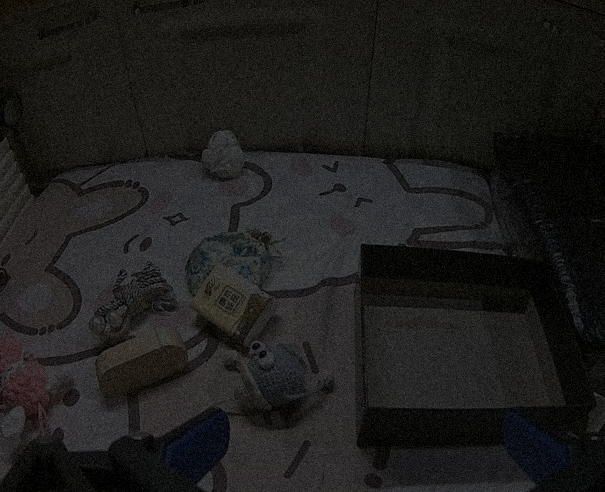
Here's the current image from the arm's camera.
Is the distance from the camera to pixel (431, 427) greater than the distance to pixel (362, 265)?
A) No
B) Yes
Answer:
A
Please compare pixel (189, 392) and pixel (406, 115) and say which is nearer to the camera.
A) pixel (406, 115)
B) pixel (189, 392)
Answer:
B
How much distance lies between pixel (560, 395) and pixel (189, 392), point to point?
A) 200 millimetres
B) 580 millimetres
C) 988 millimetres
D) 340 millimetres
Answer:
D
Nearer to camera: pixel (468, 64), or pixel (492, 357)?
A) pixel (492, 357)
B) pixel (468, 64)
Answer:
A
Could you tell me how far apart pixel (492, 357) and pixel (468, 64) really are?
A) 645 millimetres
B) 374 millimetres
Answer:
B
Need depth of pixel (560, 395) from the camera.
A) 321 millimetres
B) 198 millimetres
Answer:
A
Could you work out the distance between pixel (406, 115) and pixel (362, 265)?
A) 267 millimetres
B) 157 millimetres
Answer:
A
